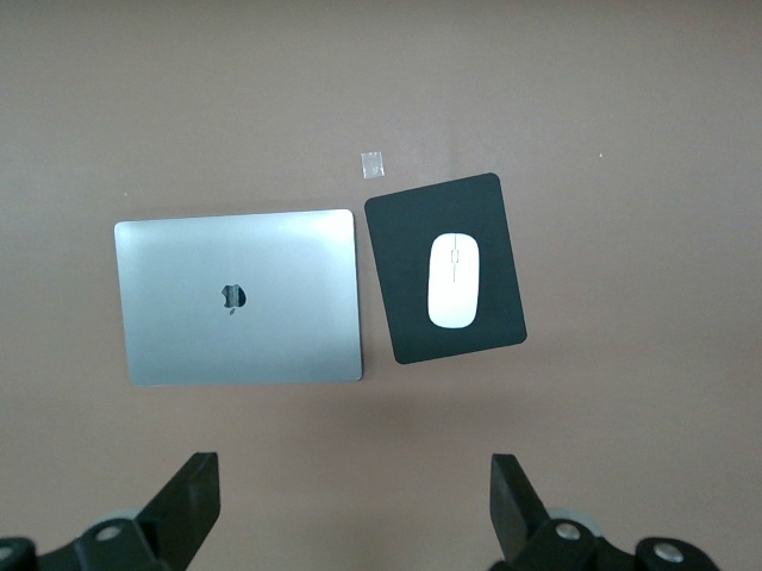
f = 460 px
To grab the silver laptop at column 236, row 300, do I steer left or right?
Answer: Left.
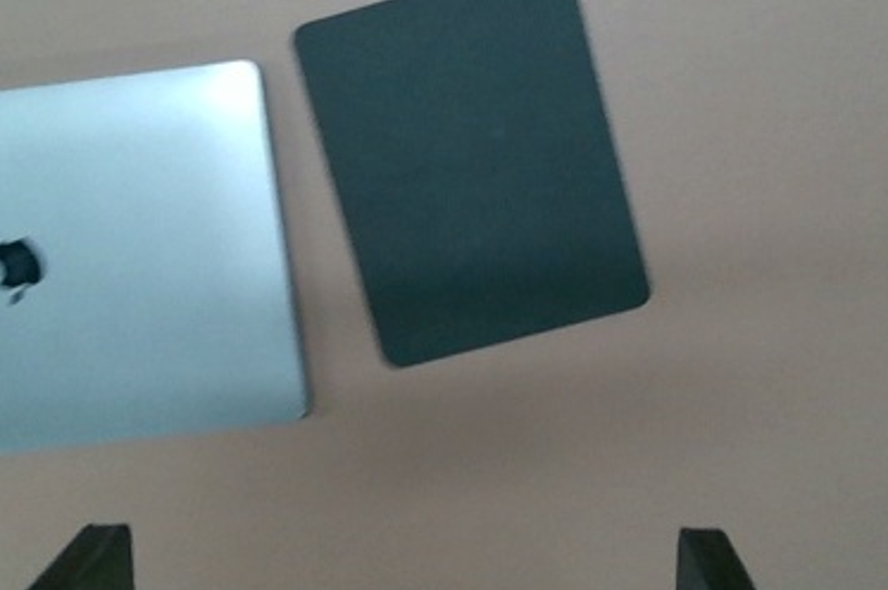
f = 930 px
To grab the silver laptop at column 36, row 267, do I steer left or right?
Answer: Left.
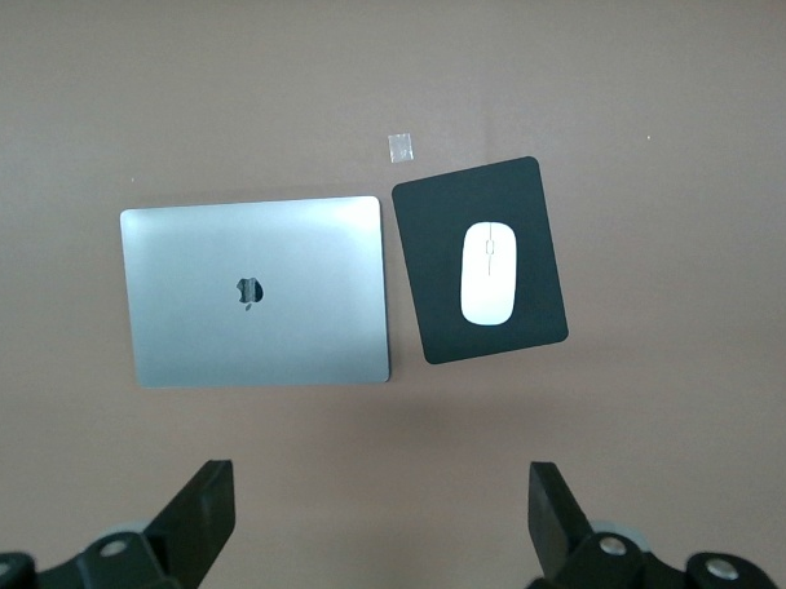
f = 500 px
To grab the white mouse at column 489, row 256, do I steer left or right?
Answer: Right.
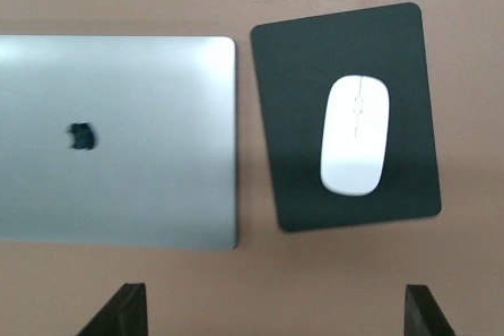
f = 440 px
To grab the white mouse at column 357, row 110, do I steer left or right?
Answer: Right.
